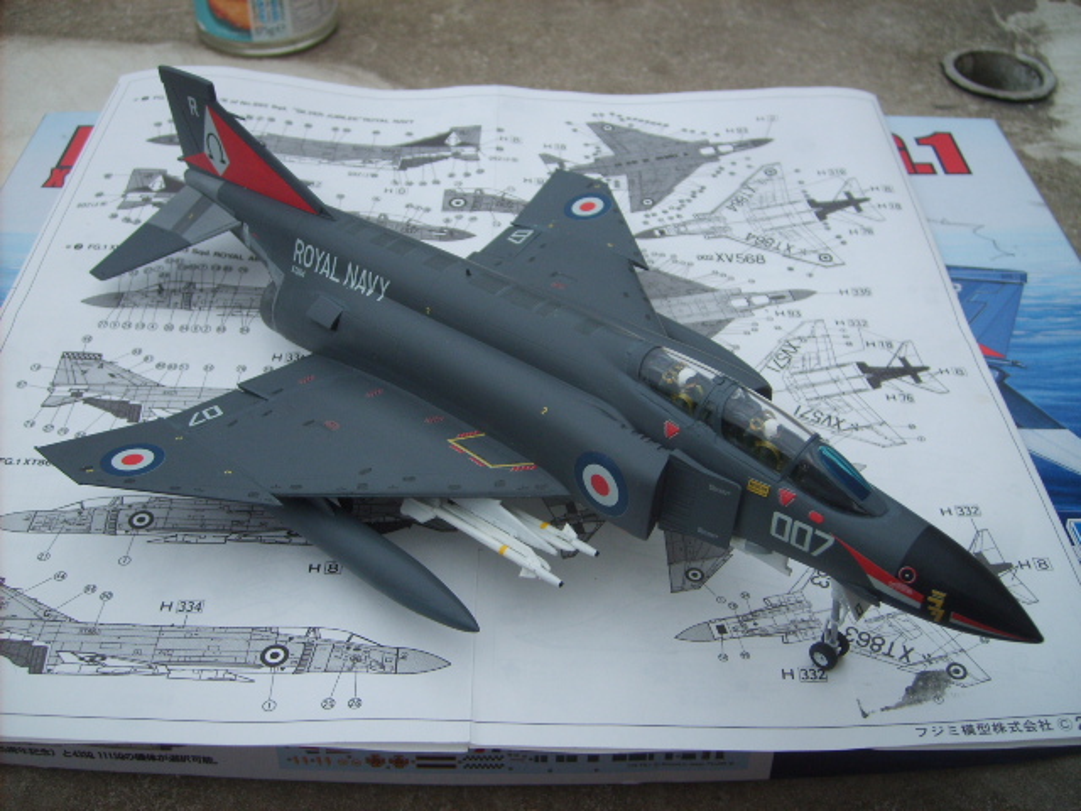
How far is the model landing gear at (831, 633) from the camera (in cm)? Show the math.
Endpoints: (842, 588), (816, 667)
Actual size ≈ 1.6 cm
Size in pixels = sqrt((842 - 816)^2 + (667 - 588)^2) = 83 px
Focal length ≈ 1090 px
Depth = focal length * actual size / size in pixels = 1090 * 1.6 / 83 = 21.0 cm
